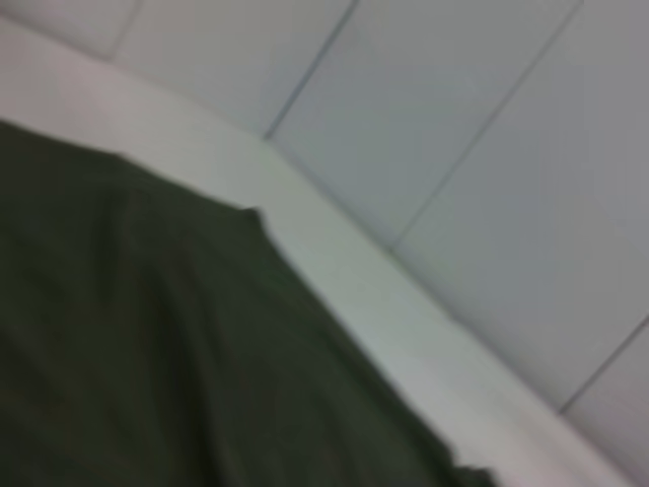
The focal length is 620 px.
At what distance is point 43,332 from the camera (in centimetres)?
36.1

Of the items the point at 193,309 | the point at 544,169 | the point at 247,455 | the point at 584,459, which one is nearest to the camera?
the point at 247,455

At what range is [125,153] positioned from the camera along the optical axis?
2.351 ft

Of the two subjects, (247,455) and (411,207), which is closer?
(247,455)

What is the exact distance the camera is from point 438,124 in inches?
44.33

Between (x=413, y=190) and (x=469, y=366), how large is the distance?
0.40m

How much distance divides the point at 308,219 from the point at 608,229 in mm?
458

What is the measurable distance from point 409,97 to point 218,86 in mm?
362

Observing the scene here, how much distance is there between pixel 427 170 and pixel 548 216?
231mm

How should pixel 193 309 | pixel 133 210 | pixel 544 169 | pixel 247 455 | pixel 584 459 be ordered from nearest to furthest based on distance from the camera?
pixel 247 455
pixel 193 309
pixel 133 210
pixel 584 459
pixel 544 169

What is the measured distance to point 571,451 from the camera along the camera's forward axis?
2.612 feet

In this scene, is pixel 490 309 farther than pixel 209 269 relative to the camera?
Yes

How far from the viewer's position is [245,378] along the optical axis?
17.90 inches

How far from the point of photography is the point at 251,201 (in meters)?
0.87

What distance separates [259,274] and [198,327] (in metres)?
0.18

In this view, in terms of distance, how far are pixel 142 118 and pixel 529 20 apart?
663 mm

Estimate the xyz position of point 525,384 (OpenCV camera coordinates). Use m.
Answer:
(0.327, 0.214, 0.978)

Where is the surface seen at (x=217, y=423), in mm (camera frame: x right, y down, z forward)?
(-59, 104, 365)

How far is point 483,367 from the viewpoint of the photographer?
0.88 m

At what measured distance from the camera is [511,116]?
1.05m

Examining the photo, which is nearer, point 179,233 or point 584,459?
point 179,233

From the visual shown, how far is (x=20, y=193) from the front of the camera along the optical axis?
19.05 inches

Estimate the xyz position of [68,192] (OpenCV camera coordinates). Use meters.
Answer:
(-0.213, -0.048, 0.533)
